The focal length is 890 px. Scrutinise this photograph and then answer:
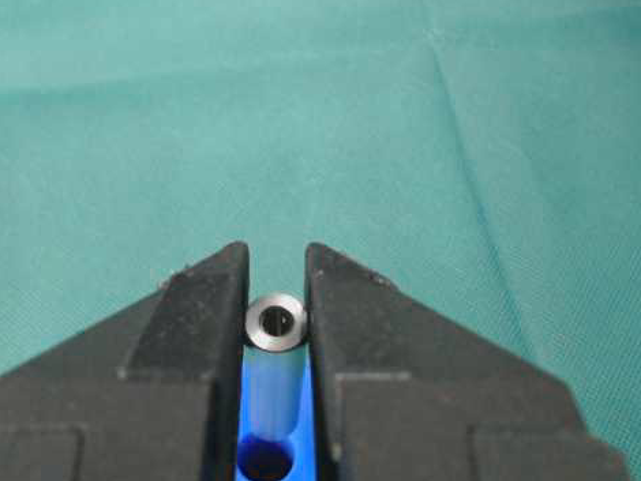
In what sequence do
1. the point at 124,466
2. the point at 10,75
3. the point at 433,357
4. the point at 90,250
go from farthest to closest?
the point at 10,75
the point at 90,250
the point at 433,357
the point at 124,466

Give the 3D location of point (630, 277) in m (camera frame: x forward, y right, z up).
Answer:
(0.285, 0.098, -0.012)

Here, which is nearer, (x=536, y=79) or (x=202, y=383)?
(x=202, y=383)

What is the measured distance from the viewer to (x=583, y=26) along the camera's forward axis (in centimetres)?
34.0

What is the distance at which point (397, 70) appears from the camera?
327 mm

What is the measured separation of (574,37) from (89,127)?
0.183 metres

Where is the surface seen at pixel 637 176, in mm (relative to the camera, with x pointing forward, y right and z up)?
(305, 107, 22)

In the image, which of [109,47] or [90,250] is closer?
[90,250]

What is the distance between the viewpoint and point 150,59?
328mm

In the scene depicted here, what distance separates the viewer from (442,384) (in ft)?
0.315

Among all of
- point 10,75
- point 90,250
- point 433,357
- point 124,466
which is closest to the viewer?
point 124,466

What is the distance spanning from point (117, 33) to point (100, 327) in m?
0.248

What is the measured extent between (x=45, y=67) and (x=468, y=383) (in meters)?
0.269

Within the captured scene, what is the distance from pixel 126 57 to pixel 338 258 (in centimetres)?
21.3

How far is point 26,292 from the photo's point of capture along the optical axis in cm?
27.7

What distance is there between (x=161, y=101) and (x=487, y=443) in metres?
0.254

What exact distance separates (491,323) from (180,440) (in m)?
0.201

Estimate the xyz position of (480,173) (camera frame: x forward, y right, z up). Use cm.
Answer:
(30.4, 5.4, 2.3)

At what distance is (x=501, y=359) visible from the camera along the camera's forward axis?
0.340ft

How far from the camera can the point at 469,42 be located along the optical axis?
335mm

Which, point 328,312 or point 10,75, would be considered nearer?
point 328,312

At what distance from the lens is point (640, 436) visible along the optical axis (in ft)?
0.848

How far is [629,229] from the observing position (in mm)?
294
